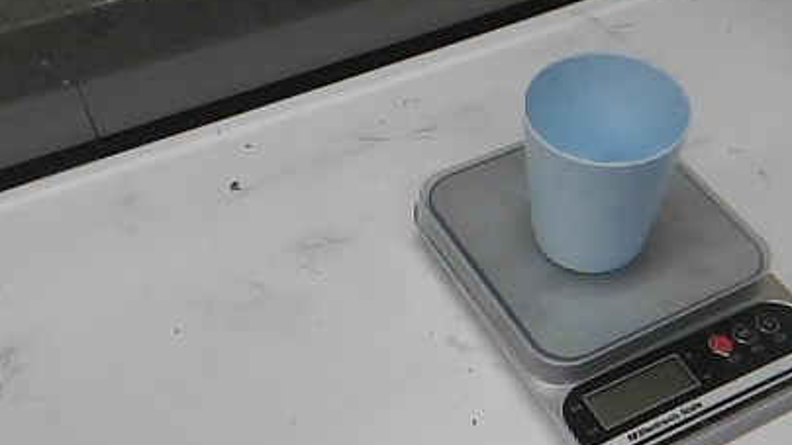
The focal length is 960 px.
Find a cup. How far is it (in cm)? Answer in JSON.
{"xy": [606, 116], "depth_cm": 46.3}
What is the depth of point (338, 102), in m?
0.613
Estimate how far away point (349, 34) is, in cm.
61.4
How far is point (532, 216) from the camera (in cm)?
49.9
